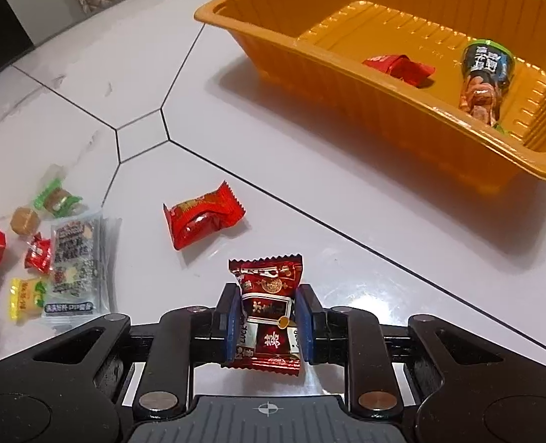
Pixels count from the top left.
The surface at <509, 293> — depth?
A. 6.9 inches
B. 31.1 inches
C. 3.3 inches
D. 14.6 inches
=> A
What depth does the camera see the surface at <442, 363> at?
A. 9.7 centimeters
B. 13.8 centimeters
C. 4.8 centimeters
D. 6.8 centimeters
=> D
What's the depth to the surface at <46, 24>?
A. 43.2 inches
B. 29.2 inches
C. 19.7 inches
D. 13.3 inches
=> A
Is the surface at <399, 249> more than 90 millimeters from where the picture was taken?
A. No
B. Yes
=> B
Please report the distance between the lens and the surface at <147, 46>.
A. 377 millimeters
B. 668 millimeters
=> A
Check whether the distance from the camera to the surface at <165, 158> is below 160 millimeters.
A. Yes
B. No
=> B
